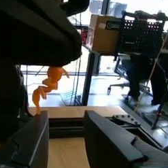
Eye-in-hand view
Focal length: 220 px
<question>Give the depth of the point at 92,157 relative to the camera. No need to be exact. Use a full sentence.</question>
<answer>In camera coordinates, the point at 92,157 has a depth of 0.09 meters.</answer>
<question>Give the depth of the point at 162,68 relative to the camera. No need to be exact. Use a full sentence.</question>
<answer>In camera coordinates, the point at 162,68 has a depth of 2.91 meters.</answer>
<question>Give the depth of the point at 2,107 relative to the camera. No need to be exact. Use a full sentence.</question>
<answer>In camera coordinates, the point at 2,107 has a depth of 0.52 meters.</answer>
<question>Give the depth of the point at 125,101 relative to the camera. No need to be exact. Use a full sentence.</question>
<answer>In camera coordinates, the point at 125,101 has a depth of 3.19 meters.</answer>
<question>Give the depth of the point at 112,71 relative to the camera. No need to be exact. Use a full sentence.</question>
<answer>In camera coordinates, the point at 112,71 has a depth of 3.95 meters.</answer>
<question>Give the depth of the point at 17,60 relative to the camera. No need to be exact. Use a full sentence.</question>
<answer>In camera coordinates, the point at 17,60 has a depth of 0.10 meters.</answer>
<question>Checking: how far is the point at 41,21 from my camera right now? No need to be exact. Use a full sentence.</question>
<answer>From where the picture was taken, the point at 41,21 is about 0.09 meters away.</answer>
